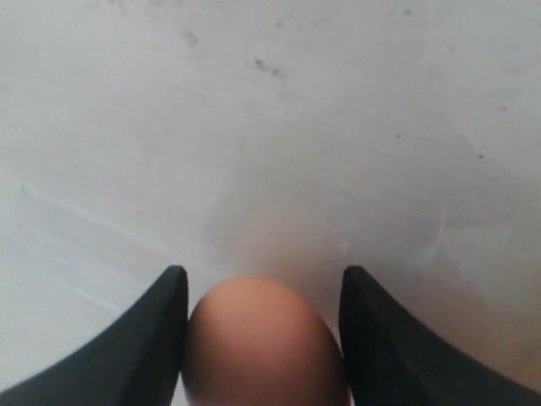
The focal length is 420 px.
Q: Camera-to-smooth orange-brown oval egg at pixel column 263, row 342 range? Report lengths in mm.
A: 96 mm
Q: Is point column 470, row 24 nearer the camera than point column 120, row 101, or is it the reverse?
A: Point column 470, row 24
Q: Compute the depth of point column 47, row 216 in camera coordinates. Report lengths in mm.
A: 144 mm
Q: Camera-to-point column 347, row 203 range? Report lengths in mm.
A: 114 mm
